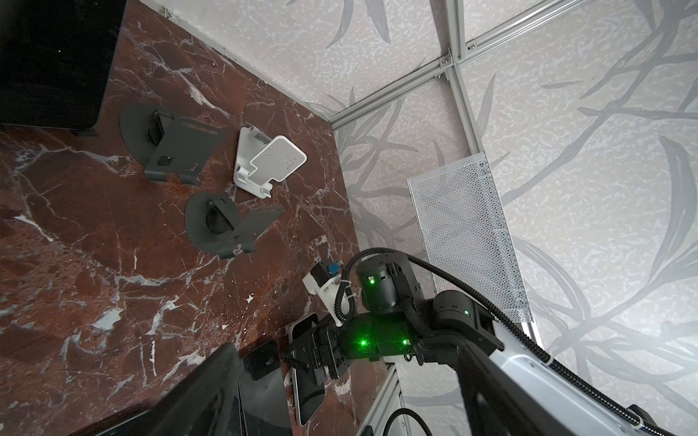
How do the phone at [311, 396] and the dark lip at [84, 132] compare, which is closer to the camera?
the dark lip
